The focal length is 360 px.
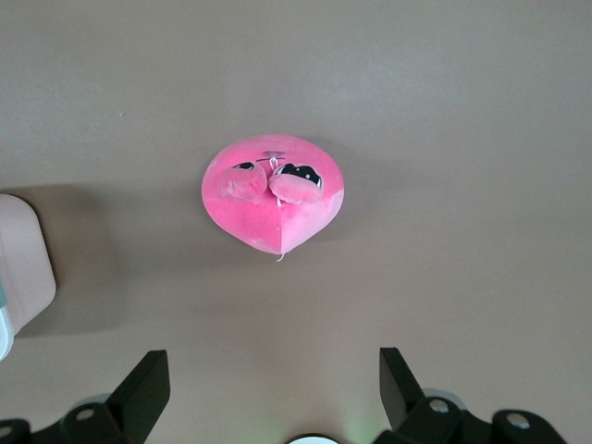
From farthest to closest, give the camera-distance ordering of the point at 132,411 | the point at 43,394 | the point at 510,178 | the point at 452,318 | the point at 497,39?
the point at 43,394
the point at 452,318
the point at 510,178
the point at 497,39
the point at 132,411

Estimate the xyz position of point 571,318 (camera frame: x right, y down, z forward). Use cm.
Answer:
(46.0, 16.1, 59.7)

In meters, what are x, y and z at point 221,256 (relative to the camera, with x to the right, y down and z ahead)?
(-0.123, 0.053, 0.574)

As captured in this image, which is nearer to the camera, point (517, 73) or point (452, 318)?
point (517, 73)

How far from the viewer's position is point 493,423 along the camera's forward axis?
0.098m

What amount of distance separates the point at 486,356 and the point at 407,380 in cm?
60.7

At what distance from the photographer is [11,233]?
1.591ft

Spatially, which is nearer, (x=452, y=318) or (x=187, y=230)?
(x=187, y=230)

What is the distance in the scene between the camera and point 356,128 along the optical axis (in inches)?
20.52

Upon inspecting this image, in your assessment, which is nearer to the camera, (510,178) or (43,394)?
(510,178)

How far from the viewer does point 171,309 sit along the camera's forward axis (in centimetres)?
59.9

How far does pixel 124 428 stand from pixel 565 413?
80.9 centimetres

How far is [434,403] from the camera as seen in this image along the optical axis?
0.104 meters

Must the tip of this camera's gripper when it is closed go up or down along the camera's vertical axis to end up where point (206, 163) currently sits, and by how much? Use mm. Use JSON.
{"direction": "up", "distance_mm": 150}

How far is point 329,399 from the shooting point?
64.4 cm

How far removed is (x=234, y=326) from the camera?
60.7cm

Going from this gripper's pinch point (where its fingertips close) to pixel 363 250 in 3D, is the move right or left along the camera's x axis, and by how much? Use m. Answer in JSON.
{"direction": "right", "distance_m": 0.115}

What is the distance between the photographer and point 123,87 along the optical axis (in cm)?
50.9

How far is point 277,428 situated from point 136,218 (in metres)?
0.457

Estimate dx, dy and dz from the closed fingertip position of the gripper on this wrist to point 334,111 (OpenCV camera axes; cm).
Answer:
(6.3, -22.1, 35.1)

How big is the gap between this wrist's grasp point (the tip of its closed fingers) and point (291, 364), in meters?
0.498

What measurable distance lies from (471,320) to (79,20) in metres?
0.748

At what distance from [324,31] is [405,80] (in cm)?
13.2

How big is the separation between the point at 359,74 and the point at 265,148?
0.630 ft

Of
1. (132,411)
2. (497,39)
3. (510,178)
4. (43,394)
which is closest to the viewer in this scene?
(132,411)

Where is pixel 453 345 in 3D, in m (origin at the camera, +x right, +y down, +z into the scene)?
(0.268, 0.210, 0.613)

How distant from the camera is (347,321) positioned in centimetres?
60.2
